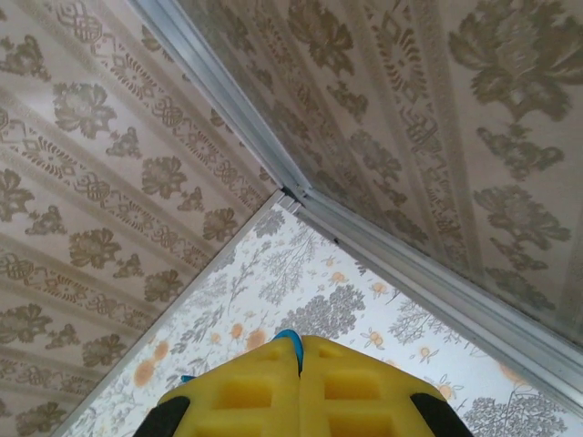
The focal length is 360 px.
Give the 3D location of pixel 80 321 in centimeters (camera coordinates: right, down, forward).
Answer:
(-32.6, 15.8, 53.7)

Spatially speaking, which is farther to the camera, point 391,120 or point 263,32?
point 263,32

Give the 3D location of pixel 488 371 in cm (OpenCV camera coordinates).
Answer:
(18.9, 15.0, 34.2)

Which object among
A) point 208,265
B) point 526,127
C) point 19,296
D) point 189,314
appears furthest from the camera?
point 208,265

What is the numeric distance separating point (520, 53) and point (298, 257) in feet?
1.330

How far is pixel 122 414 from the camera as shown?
0.522 m

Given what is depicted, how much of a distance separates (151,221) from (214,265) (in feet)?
0.446

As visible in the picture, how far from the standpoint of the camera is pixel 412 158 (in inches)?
11.82

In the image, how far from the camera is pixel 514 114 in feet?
0.601

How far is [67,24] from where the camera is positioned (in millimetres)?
382

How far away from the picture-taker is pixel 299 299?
0.487 m

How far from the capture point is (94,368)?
0.586m

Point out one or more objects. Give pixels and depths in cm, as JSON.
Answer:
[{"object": "aluminium rail", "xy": [383, 246], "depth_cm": 47.1}]

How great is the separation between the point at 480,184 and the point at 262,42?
0.745 ft

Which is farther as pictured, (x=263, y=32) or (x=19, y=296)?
(x=19, y=296)

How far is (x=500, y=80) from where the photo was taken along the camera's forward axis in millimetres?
173

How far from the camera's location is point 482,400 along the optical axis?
1.093 ft

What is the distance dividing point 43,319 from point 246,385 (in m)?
0.564
